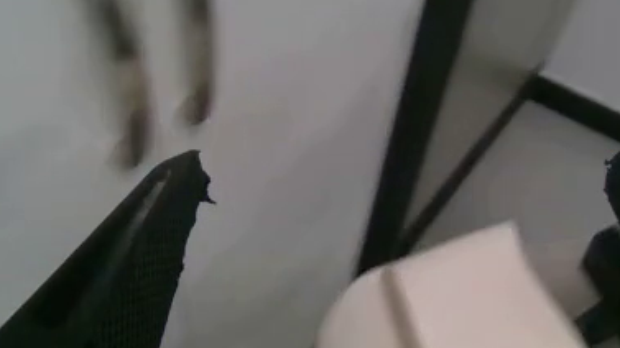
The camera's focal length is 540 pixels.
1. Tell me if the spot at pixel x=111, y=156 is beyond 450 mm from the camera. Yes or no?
no
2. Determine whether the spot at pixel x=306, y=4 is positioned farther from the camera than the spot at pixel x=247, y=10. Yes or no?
yes
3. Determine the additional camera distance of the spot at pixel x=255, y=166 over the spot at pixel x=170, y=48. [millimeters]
103 mm
